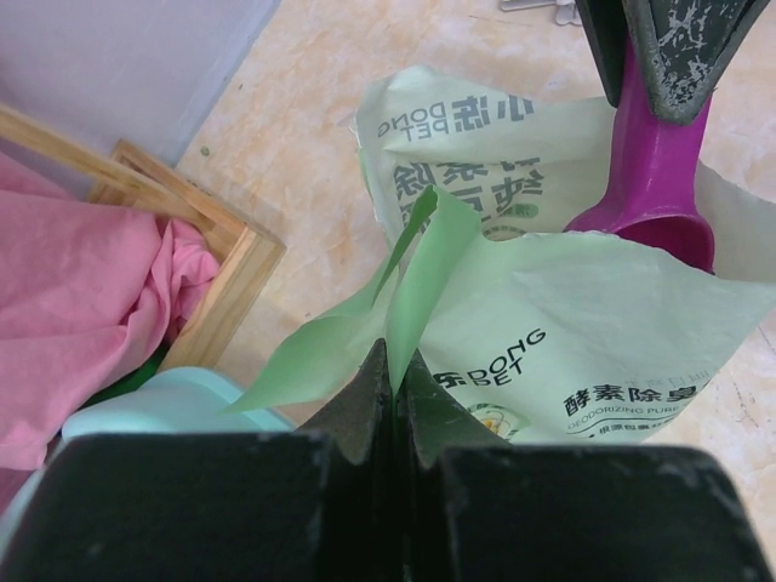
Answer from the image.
Reading the photo left to right like a line of English text, do you come to the pale green printed bag @ (561,336) after or before the photo's centre? Answer in JSON.
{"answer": "after"}
From the wrist camera's view, if the gripper slides right, is it moving away from or toward the magenta scoop @ (648,206)? Answer in JSON.
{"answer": "toward"}
From the camera's perspective, if the gripper moves sideways to knock the magenta scoop @ (648,206) aside, is the gripper side farthest from the magenta scoop @ (648,206) its left or right? Answer in JSON.
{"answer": "left"}
